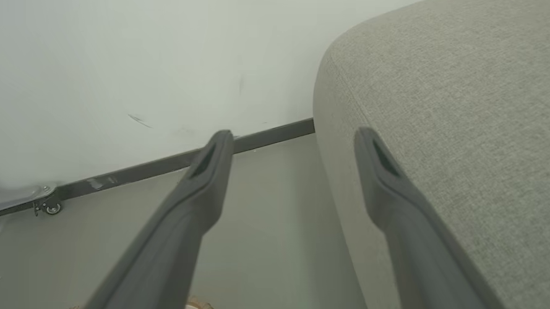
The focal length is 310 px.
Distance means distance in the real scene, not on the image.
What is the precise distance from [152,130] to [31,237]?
421 mm

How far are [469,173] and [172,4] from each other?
591 millimetres

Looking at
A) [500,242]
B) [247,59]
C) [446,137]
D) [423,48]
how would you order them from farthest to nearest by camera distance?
[247,59]
[423,48]
[446,137]
[500,242]

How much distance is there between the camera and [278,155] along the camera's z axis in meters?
0.767

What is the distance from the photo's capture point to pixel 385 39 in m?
0.307

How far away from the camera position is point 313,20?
612 mm

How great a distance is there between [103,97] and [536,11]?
75.5 cm

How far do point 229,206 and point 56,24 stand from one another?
0.503m

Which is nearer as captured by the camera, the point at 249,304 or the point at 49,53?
the point at 249,304

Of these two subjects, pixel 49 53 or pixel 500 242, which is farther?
pixel 49 53

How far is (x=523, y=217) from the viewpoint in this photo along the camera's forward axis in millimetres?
143

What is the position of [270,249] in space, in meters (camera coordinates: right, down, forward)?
(-0.007, 0.178, 0.576)

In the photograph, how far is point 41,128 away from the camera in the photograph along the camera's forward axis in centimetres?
72.3

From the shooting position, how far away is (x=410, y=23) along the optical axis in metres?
0.310

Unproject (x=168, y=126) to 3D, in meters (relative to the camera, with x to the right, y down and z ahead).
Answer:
(-0.260, -0.071, 0.750)

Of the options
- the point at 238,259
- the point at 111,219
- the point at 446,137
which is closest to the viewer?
the point at 446,137

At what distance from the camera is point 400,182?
8.3cm

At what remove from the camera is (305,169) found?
0.706 meters

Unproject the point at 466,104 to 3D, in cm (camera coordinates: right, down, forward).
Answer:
(12.7, -3.3, 19.9)

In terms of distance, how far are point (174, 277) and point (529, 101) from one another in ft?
0.710

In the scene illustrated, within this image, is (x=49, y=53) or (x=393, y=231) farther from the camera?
(x=49, y=53)

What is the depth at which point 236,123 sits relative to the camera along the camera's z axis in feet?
2.467

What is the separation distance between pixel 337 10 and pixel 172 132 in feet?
1.551
